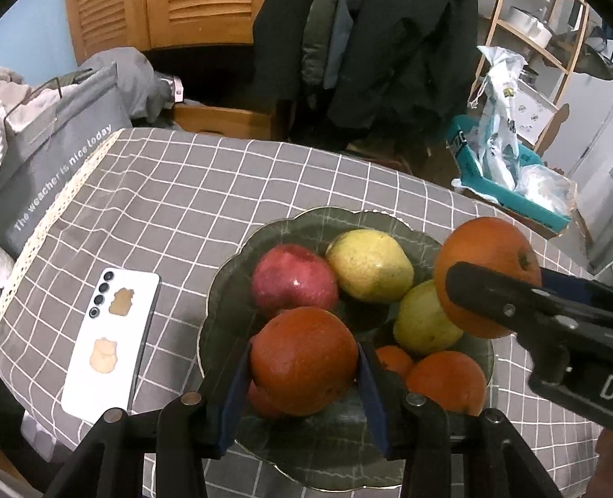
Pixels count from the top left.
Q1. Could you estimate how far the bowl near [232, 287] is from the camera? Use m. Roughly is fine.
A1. ~0.21 meters

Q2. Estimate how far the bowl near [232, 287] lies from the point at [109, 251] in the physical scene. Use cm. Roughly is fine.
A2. ~17 centimeters

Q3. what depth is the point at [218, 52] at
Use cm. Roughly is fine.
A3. ~65 centimeters

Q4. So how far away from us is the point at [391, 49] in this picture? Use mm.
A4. ~383 millimeters

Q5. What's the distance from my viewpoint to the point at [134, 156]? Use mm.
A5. ~326 millimeters

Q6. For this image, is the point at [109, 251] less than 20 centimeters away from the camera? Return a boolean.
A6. false

